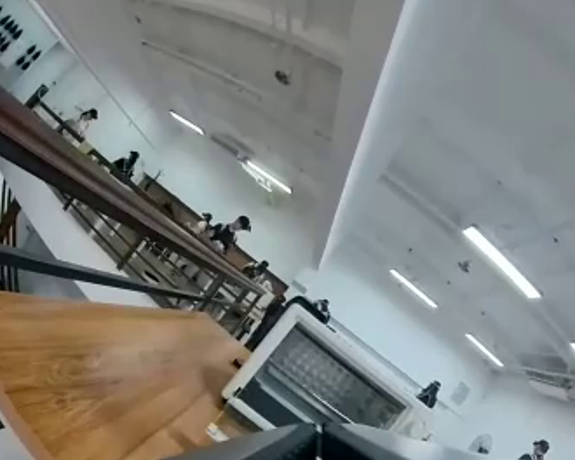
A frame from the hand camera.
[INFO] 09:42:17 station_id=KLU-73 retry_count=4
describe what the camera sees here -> A tilted view of a large white-walled room with strip lights on the ceiling, a wooden table with a white oven-like appliance in front, and several people in dark caps farther back.
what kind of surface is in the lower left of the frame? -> a wooden tabletop
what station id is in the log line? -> KLU-73
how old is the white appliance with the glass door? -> Can't tell its age from a photo.
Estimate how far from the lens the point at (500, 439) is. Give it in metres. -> 3.16 m, roughly.
